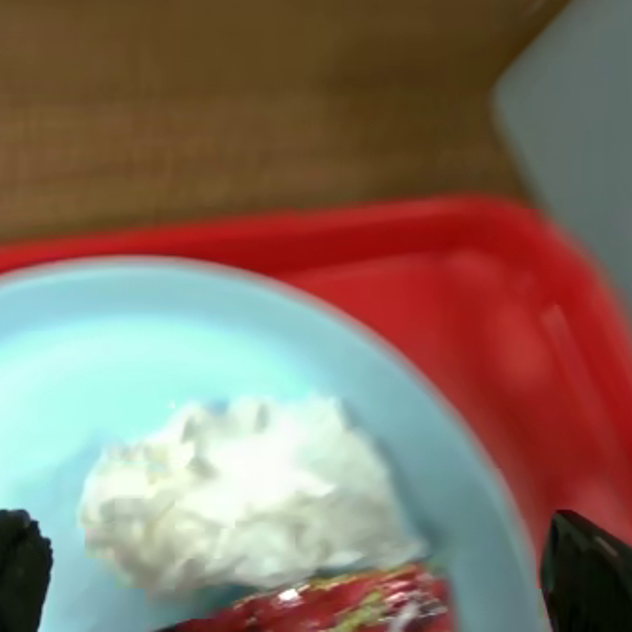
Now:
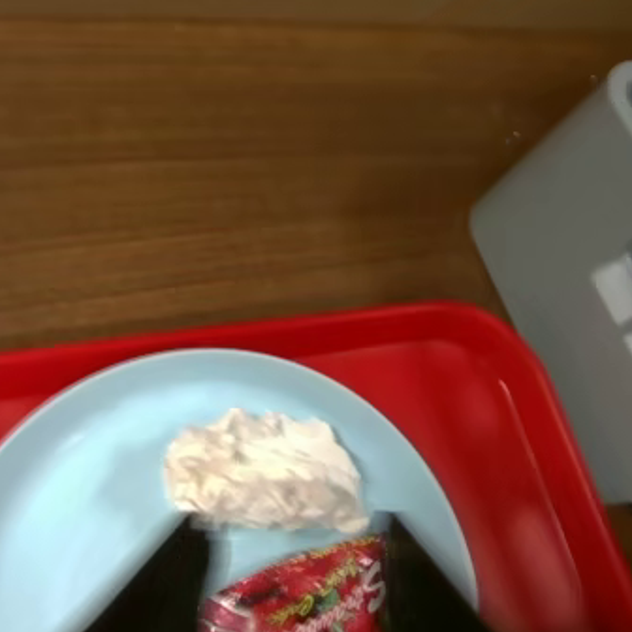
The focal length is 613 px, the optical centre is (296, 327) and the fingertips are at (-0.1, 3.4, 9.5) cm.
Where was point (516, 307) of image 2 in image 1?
[565, 206]
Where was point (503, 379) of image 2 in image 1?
[556, 302]
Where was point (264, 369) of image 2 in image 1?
[225, 298]
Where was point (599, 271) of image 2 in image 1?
out of view
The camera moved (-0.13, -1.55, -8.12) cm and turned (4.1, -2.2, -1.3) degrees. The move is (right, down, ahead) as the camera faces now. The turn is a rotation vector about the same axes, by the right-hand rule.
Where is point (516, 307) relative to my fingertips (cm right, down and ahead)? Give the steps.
Match in image 1: (565, 206)
Lens distortion: small
With the camera's turn undone = (565, 206) rotated by (-4.1, 2.2, 1.3) degrees = (593, 256)
Disparity in x = 593 − 516 = 77 px
Pixels from centre = 593 − 296 = 297 px
Depth = (focal length × move right − pixels from centre × move ahead) / disparity = (613 × (-0.13) − 297 × (-8.12)) / 77 = (-79.69 − (-2411.64)) / 77 = 2331.95 / 77 = 30.3 cm
Right of the camera = (x − centre x) × depth / focal length = (516 − 296) × 30.3 / 613 = 10.9 cm
Down from the camera = (y − centre y) × depth / focal length = (307 − 327) × 30.3 / 613 = -1.0 cm
From the fingertips = (right, down, depth) − fingertips = (10.9, -1.0, 30.3) − (-0.1, 3.4, 9.5) = (11.0, -4.4, 20.8) cm
Would closing now pinch that exact spot? no
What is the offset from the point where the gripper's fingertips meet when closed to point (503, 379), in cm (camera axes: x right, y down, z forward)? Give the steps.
Match in image 1: (556, 302)
Lens distortion: small
With the camera's turn undone = (556, 302) rotated by (-4.1, 2.2, 1.3) degrees = (584, 352)
Disparity in x = 584 − 503 = 81 px
Pixels from centre = 584 − 296 = 288 px
Depth = (focal length × move right − pixels from centre × move ahead) / disparity = (613 × (-0.13) − 288 × (-8.12)) / 81 = (-79.69 − (-2338.56)) / 81 = 2258.87 / 81 = 27.9 cm
Right of the camera = (x − centre x) × depth / focal length = (503 − 296) × 27.9 / 613 = 9.4 cm
Down from the camera = (y − centre y) × depth / focal length = (379 − 327) × 27.9 / 613 = 2.4 cm
From the fingertips = (right, down, depth) − fingertips = (9.4, 2.4, 27.9) − (-0.1, 3.4, 9.5) = (9.5, -1.0, 18.4) cm
Would closing now pinch that exact spot? no
